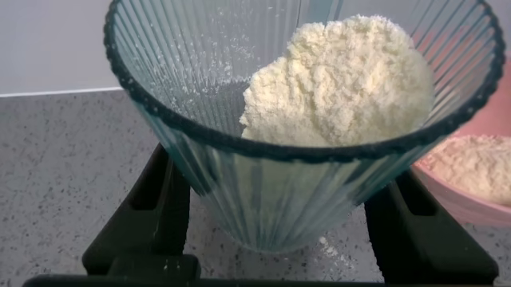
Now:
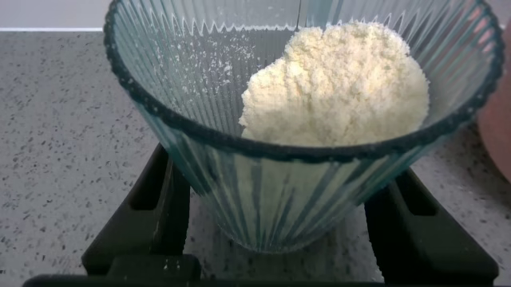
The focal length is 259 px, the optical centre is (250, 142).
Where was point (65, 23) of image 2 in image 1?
[62, 87]
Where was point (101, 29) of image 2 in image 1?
[94, 90]
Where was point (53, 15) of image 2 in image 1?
[52, 82]
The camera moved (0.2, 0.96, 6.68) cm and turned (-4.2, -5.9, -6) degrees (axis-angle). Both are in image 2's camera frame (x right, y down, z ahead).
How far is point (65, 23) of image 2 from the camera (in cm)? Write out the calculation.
In image 1: (62, 87)
Lens distortion: small
Corrected for the turn = (62, 87) rotated by (4.2, 5.9, 6) degrees = (104, 54)
Disparity in x = 104 - 65 = 39 px
Pixels from centre = 104 - 250 = -146 px
Depth = (focal length × move right - pixels from centre × move ahead) / disparity = (259 × 0.2 - (-146) × 6.68) / 39 = (51.8 - (-975.28)) / 39 = 1027.08 / 39 = 26.3 cm
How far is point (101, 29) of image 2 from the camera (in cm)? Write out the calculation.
In image 1: (94, 90)
Lens distortion: small
Corrected for the turn = (94, 90) rotated by (4.2, 5.9, 6) degrees = (133, 59)
Disparity in x = 133 - 101 = 32 px
Pixels from centre = 133 - 250 = -117 px
Depth = (focal length × move right - pixels from centre × move ahead) / disparity = (259 × 0.2 - (-117) × 6.68) / 32 = (51.8 - (-781.56)) / 32 = 833.36 / 32 = 26.0 cm
